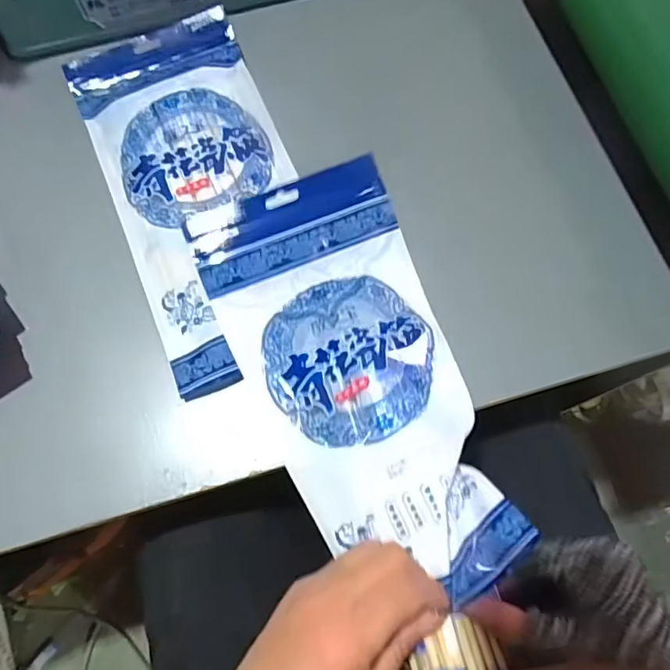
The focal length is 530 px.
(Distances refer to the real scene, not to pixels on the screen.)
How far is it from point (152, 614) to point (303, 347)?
268mm

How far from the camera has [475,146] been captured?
0.51 metres

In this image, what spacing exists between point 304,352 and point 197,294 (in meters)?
0.09

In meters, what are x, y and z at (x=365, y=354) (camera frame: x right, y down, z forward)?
(0.020, 0.013, 0.347)

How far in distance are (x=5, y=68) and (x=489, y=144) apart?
44.9 cm

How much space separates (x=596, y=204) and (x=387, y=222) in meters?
0.18

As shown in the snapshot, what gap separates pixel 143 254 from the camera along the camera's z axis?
407 mm

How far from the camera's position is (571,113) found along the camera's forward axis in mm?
444

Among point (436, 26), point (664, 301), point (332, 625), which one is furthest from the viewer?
point (436, 26)

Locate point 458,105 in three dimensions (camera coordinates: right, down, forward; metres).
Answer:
(0.121, -0.224, 0.514)

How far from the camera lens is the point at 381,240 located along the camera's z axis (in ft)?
1.29

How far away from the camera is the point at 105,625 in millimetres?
829

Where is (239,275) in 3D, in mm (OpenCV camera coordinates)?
(-69, -43, 379)

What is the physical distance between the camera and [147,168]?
417 millimetres

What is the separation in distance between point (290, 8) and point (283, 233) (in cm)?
30.2

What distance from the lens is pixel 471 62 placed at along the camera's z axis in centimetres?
49.1

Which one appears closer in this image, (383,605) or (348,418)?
(383,605)

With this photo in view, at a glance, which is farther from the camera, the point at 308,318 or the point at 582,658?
the point at 308,318

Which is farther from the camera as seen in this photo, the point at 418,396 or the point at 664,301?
the point at 664,301

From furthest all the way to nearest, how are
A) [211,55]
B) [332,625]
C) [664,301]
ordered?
[211,55] → [664,301] → [332,625]

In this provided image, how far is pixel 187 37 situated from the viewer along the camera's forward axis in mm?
460

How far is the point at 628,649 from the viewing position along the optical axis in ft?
0.87

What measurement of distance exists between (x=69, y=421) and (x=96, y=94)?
276 mm
